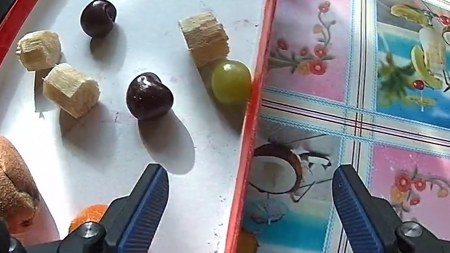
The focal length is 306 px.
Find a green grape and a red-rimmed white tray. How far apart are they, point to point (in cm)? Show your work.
Green grape: pixel (232, 80), depth ≈ 17.3 cm
Red-rimmed white tray: pixel (260, 72), depth ≈ 16.5 cm
Offset across the image ≈ 1.6 cm
Depth offset = 17.3 - 16.5 = 0.8 cm
Distance = √(offset across the image² + depth offset²) = √(1.6² + 0.8²) = 1.8 cm
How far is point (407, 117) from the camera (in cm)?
19.0
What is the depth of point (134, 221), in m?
0.08
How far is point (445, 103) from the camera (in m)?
0.20
